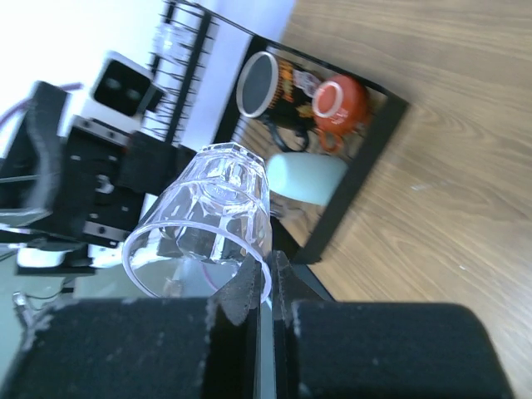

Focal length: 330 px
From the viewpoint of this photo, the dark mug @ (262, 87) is 496 millimetres away.
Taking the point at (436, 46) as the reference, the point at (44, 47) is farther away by 164 millimetres.
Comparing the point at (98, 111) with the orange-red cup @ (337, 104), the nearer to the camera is the point at (98, 111).
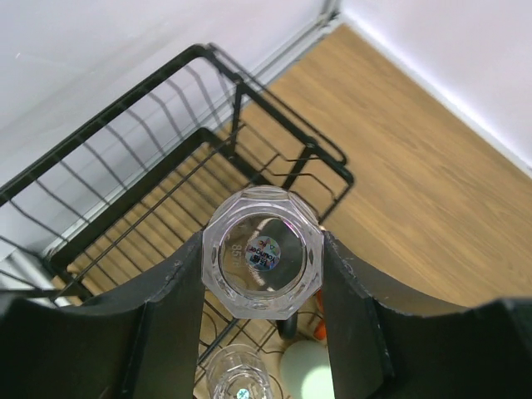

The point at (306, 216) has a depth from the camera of 134 millimetres.
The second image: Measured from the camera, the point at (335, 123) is 599 millimetres away.
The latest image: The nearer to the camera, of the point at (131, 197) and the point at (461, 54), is the point at (131, 197).
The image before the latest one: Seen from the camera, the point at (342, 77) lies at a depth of 450 millimetres.
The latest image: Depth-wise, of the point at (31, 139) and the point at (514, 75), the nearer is the point at (31, 139).
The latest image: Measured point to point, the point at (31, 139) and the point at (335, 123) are 462 millimetres apart.
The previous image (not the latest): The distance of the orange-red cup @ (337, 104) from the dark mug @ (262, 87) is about 124 millimetres.
